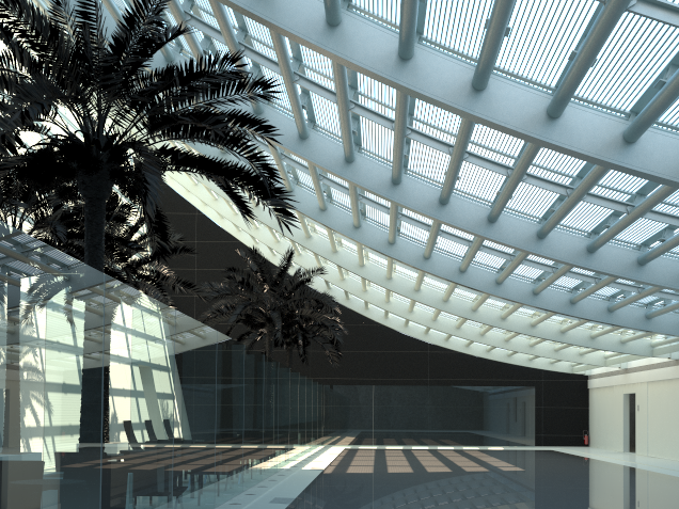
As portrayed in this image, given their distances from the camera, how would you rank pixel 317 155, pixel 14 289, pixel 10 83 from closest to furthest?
pixel 14 289
pixel 10 83
pixel 317 155

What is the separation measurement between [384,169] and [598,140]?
22.0 ft

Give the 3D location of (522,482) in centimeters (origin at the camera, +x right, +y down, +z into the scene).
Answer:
(395, 491, 1949)

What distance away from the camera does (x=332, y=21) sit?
37.8 ft

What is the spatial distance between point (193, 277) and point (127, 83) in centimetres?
3111

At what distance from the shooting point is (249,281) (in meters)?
29.5

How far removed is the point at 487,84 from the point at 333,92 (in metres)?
3.89

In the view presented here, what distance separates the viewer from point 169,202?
43.3 metres

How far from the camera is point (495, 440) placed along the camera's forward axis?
39560mm

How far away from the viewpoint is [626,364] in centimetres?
3463

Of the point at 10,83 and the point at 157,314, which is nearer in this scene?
the point at 157,314

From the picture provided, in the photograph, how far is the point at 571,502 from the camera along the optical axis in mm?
15207

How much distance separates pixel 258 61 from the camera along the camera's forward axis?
14939 millimetres

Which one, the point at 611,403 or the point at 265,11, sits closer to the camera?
the point at 265,11

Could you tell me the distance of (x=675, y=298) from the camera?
20074mm

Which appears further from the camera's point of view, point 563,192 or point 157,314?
point 563,192

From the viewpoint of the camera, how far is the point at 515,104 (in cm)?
1139

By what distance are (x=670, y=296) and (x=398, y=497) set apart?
8213 mm

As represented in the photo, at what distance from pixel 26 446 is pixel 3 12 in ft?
20.0

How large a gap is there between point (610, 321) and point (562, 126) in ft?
41.7

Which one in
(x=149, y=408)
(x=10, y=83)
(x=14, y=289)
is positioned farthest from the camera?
(x=10, y=83)

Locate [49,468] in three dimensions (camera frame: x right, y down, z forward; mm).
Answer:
(-2139, 1583, 6819)

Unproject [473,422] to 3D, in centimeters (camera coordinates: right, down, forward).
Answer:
(583, 727, 3973)
